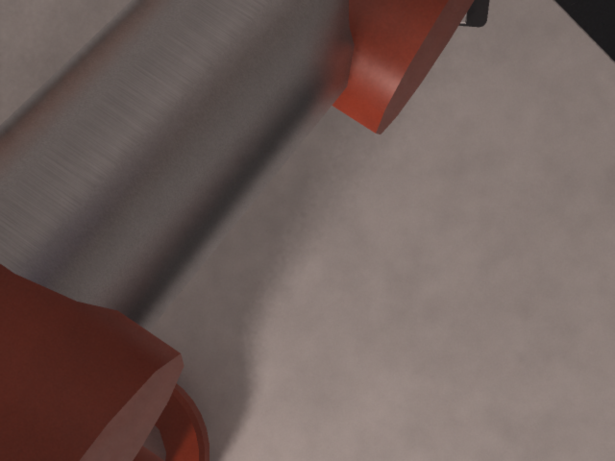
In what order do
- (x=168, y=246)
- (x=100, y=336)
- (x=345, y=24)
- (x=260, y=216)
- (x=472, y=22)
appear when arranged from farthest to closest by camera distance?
(x=260, y=216), (x=472, y=22), (x=345, y=24), (x=168, y=246), (x=100, y=336)

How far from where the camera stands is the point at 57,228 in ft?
0.907

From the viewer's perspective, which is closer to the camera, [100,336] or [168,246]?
[100,336]

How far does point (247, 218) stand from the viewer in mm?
782

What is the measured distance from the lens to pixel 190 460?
0.726 meters

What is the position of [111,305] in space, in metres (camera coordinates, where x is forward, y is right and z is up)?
(0.286, -0.059, -0.023)

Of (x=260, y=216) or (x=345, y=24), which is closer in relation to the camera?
(x=345, y=24)

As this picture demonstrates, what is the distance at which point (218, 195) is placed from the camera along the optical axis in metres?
0.313

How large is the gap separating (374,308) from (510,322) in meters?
0.110

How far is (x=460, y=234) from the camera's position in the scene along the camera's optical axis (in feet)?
2.541

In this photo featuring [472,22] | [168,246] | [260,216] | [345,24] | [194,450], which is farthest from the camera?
[260,216]

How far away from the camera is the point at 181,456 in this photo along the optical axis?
727mm

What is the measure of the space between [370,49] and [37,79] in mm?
517

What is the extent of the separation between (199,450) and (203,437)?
0.011 meters

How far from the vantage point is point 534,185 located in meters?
0.777

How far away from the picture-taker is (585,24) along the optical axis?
1519 mm

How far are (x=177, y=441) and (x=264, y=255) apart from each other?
0.163 metres

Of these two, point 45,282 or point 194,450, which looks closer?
point 45,282

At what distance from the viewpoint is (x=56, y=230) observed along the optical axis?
276 mm

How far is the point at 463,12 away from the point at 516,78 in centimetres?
37.9

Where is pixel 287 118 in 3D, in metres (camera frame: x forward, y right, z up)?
(0.334, -0.007, 0.039)

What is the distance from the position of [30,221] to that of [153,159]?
4.3 centimetres

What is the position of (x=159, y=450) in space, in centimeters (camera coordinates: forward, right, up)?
(70.8, -11.0, -16.5)
